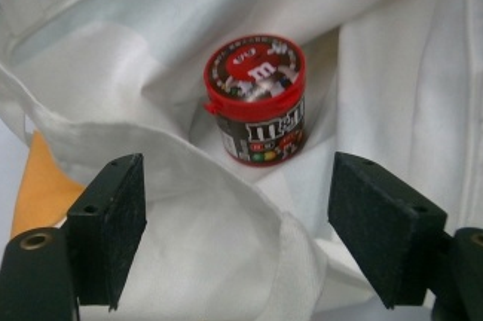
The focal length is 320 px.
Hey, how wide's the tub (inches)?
2.3 inches
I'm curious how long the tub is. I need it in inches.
3.6 inches
